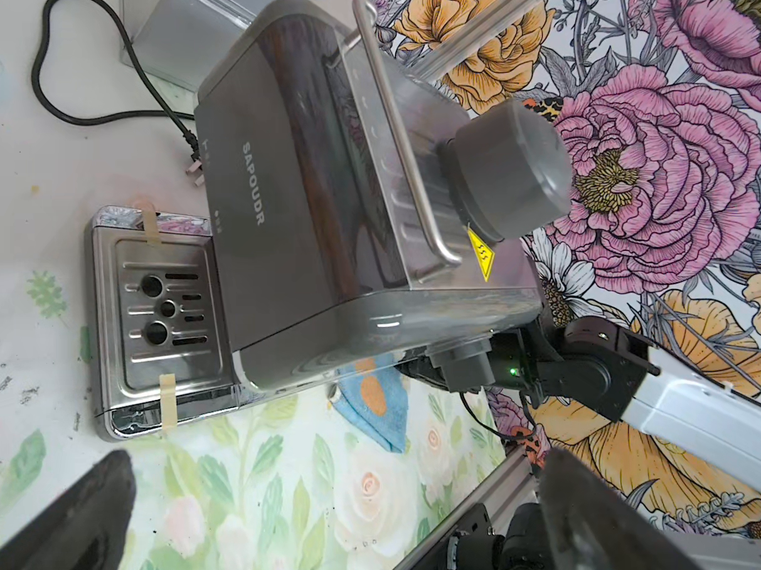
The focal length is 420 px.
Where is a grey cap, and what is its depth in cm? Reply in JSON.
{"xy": [508, 168], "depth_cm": 21.9}
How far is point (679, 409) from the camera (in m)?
0.354
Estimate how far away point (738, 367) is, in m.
0.589
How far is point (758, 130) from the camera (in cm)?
59.1
